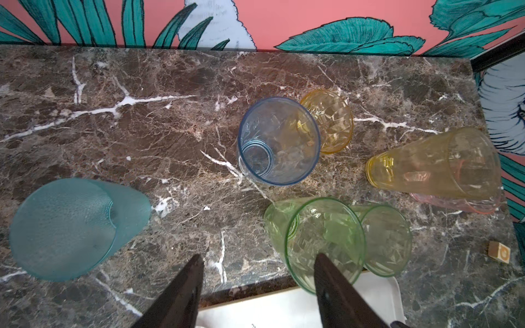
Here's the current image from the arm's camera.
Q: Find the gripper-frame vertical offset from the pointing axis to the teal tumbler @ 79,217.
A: The gripper should go 2.8 centimetres down.
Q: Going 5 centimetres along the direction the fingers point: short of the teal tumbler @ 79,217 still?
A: yes
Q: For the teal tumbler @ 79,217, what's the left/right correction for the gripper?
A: Around 15.6 centimetres left.
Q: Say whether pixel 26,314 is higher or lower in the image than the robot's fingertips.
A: In the image, pixel 26,314 appears lower than the robot's fingertips.
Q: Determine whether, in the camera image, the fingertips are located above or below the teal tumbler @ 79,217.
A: The fingertips appear below the teal tumbler @ 79,217 in the camera image.
